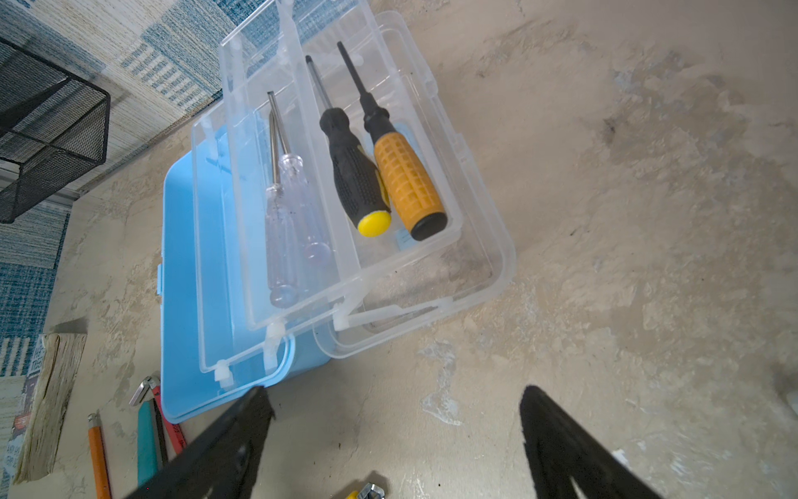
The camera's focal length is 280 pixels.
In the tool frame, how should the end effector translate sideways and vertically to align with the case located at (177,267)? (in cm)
Left by 23.4 cm / down by 7.0 cm.
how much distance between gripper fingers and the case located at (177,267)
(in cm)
32.0 cm.
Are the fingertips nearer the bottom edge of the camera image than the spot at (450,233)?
Yes.
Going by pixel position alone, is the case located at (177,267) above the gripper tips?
Yes.
